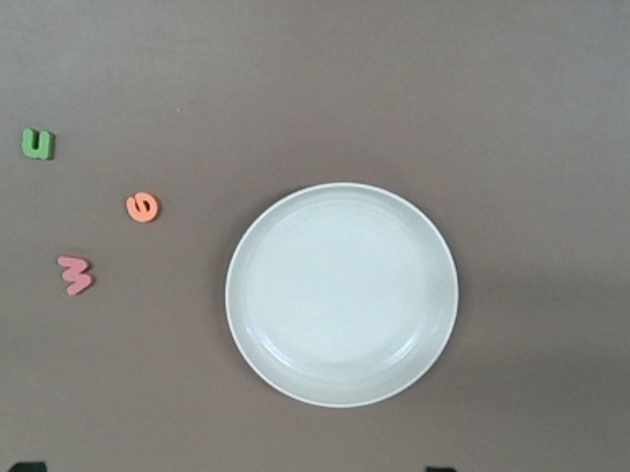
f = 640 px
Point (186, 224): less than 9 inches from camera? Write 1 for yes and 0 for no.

0

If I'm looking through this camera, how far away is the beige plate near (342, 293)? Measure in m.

0.56

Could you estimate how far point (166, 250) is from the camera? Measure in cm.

56

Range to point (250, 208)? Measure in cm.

55

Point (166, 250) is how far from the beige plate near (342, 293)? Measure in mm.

160

